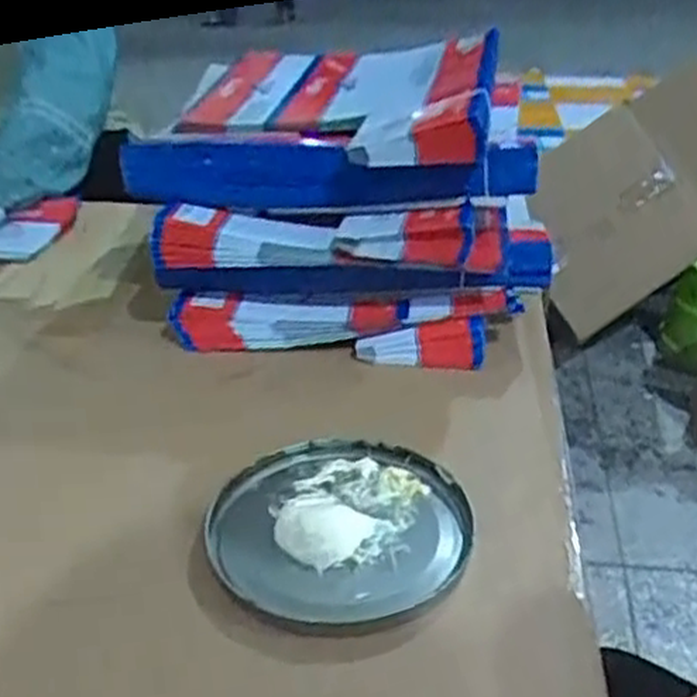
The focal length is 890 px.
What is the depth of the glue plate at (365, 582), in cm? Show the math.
Edges: (202, 533), (473, 533)
Actual size ≈ 17.6 cm
Size in the image = 473 - 202 = 271 px
Depth = focal length · actual size / size in the image = 890 · 17.6 / 271 = 57.8 cm
